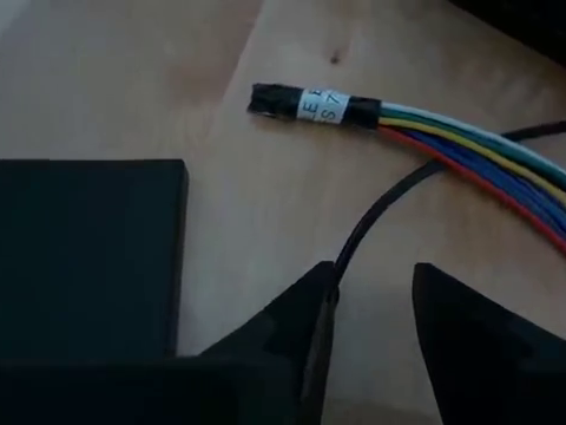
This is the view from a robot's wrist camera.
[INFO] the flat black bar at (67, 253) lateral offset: 8.2 cm left.
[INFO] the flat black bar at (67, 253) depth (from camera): 10.1 cm.
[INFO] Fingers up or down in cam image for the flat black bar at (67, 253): Up.
